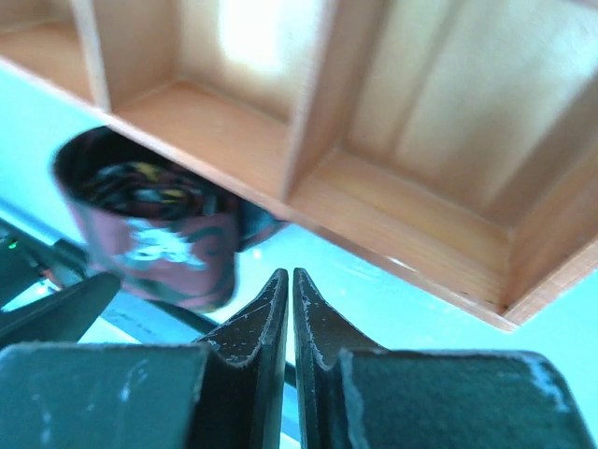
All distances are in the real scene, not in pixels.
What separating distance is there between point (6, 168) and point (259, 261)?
29.3cm

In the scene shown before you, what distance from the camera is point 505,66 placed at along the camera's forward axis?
4.44 inches

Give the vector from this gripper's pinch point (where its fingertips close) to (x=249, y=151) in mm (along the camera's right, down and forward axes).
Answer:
(-16, -51, 1)

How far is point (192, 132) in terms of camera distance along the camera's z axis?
15.1 centimetres

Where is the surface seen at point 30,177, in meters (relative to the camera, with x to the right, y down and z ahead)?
(-0.252, -0.047, 0.340)

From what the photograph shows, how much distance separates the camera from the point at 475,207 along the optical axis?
0.14 metres

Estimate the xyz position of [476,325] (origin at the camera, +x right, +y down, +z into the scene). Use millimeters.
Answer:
(93, 51, 190)

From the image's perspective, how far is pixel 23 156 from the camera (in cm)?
32.0

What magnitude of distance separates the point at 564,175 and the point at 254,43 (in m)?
0.13

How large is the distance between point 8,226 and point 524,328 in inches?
21.03

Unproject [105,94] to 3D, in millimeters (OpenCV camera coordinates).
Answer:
(-76, -52, 143)

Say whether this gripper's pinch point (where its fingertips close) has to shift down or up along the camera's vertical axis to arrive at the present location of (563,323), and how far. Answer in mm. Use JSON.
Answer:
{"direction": "down", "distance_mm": 23}

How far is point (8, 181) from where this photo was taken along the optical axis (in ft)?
1.22

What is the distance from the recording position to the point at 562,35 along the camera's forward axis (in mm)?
102

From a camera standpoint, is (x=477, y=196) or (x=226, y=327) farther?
(x=477, y=196)

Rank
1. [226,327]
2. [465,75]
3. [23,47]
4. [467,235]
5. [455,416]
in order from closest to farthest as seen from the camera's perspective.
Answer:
[455,416]
[226,327]
[465,75]
[467,235]
[23,47]

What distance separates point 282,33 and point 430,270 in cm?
10.5

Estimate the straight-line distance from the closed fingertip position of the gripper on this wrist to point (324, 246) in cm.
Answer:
6.3

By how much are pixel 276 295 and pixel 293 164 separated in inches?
1.70

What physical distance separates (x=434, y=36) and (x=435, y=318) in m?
0.14

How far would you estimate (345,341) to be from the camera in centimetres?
7.9

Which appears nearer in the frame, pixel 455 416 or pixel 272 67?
pixel 455 416

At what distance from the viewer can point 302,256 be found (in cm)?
22.3

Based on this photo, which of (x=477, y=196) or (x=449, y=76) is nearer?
(x=449, y=76)

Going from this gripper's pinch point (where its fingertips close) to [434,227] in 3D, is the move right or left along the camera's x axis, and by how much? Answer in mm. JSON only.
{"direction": "right", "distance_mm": 55}

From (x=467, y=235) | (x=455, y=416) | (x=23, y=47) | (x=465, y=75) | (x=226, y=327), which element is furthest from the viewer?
(x=23, y=47)

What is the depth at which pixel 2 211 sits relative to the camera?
0.43m
